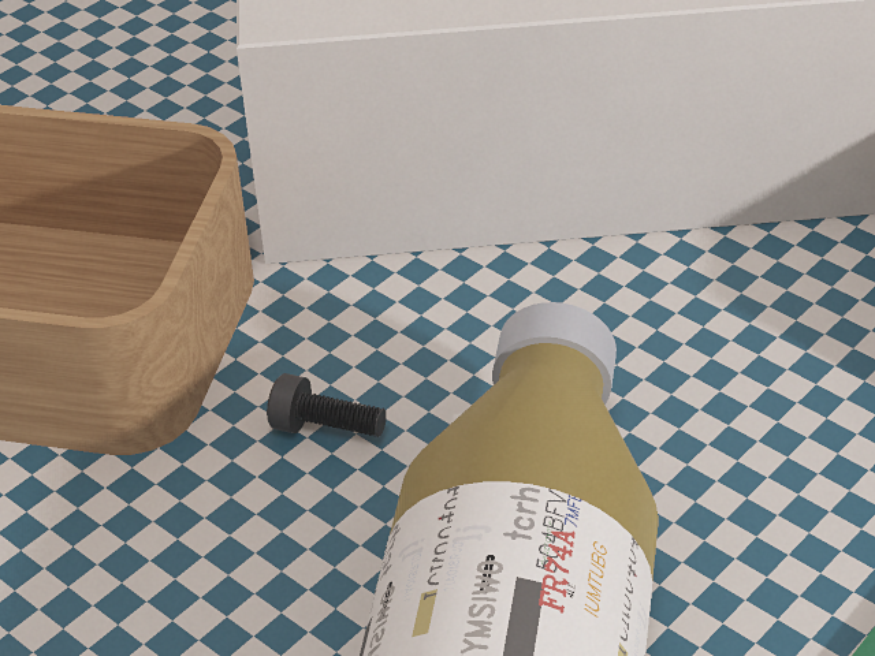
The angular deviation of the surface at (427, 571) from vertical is 60°.
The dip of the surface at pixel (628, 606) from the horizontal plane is 60°.
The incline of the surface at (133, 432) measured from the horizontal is 90°.
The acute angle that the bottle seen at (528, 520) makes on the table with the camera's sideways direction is 80°.
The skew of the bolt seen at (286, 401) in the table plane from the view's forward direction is 69°.
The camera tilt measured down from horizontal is 42°.
